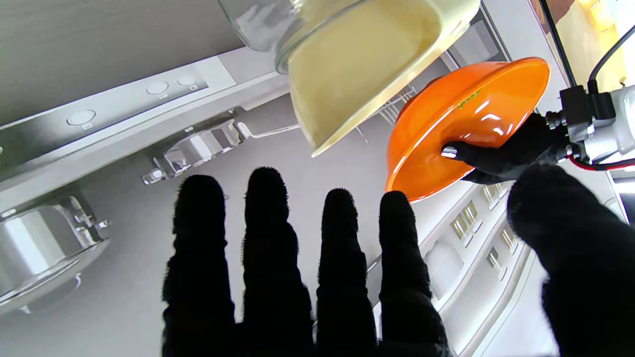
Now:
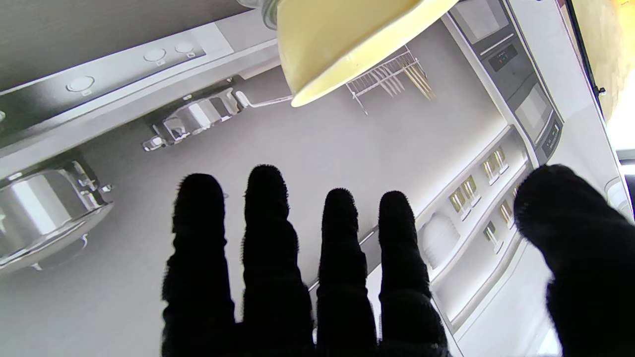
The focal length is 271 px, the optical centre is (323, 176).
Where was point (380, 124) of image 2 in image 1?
[380, 152]
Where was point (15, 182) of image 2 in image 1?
[8, 219]
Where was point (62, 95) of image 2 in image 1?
[62, 129]
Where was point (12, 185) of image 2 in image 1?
[5, 223]
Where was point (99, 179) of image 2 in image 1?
[96, 214]
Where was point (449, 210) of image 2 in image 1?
[452, 237]
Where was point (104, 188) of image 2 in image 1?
[101, 224]
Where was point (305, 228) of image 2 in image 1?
[308, 260]
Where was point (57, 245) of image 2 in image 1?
[49, 285]
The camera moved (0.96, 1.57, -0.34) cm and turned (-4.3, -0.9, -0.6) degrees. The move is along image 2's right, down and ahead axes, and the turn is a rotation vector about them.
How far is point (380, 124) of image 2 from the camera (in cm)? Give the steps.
In image 1: (380, 152)
Lens distortion: small
With the camera's turn undone = (380, 152) rotated by (4.3, 0.9, 0.6) degrees = (385, 132)
Shift in y = 132 - 124 = 8 px, too small to triangulate
Depth: about 52.7 cm
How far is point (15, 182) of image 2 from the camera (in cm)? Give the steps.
In image 1: (8, 219)
Lens distortion: too large to triangulate
Depth: about 32.4 cm
